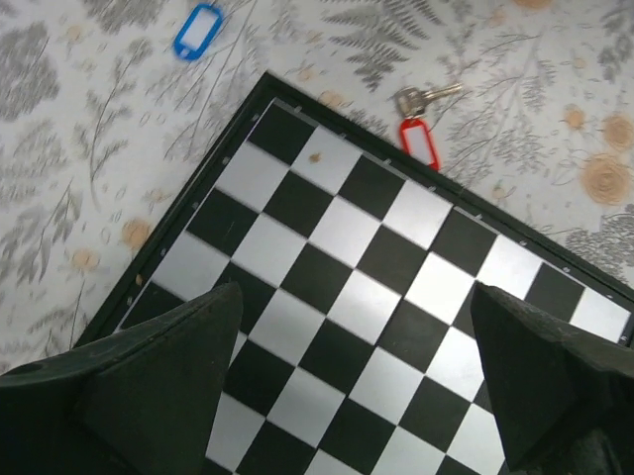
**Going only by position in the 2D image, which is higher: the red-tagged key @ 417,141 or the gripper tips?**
The red-tagged key @ 417,141 is higher in the 2D image.

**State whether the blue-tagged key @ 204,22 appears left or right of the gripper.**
Left!

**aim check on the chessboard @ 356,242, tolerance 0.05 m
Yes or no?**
no

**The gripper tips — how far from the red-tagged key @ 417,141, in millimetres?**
I'd put it at 195 mm.

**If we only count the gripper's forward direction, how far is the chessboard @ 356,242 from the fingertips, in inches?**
3.8 in in the pointing direction.

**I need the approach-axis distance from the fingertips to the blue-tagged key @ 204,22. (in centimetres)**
It's 24.4 cm.

